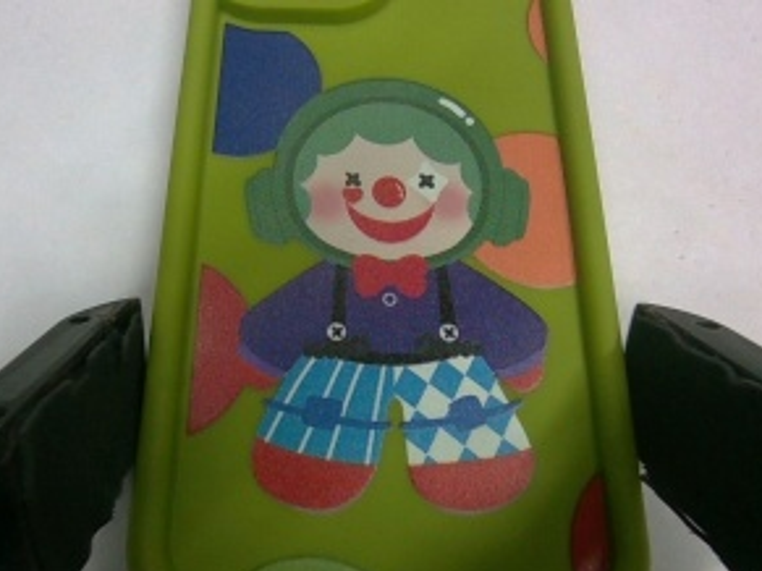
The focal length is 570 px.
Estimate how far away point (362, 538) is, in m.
0.077
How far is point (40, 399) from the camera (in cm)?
6.3
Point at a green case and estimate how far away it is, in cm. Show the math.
Position in the image: (388, 464)
Endpoints: (155, 314), (614, 314)
Size in the image = 614 − 155 = 459 px
True size ≈ 6.9 cm
Distance from the camera = focal length × true size / size in the image = 570 × 6.9 / 459 = 8.6 cm
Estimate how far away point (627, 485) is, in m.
0.080
